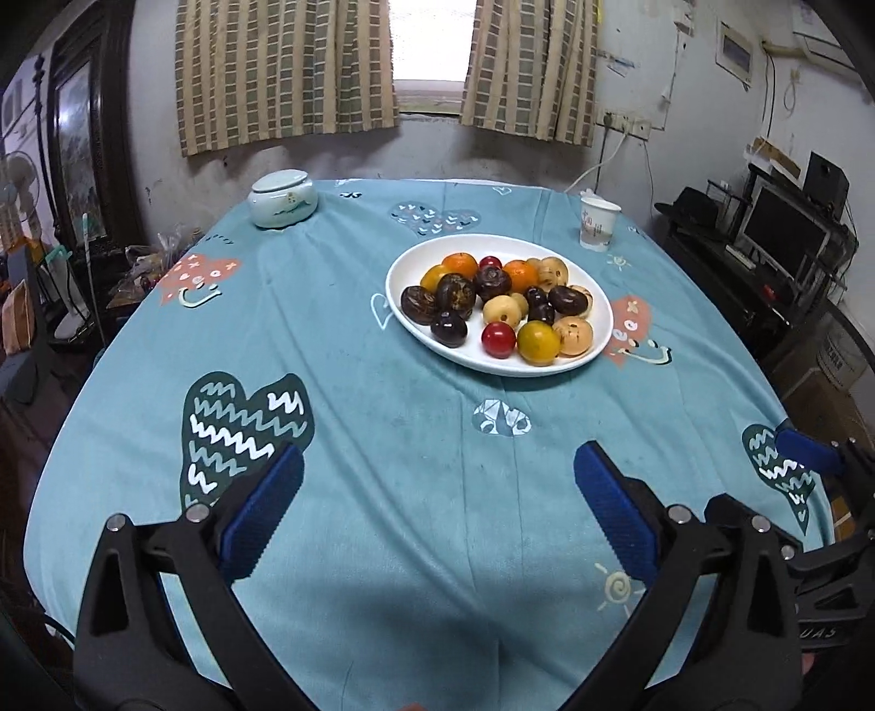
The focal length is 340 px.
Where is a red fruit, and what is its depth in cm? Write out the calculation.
Position in the image: (499, 339)
Endpoints: (481, 340), (515, 340)
Size in pixels = 515 − 481 = 34 px
True size ≈ 3.2 cm
Distance = focal length × true size / size in pixels = 340 × 3.2 / 34 = 32.0 cm
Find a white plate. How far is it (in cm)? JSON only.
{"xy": [420, 257], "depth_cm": 41.1}
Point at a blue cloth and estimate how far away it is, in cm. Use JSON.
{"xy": [438, 564], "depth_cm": 18.7}
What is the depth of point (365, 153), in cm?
106.2
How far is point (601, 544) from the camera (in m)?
0.193
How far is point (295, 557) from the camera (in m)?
0.179
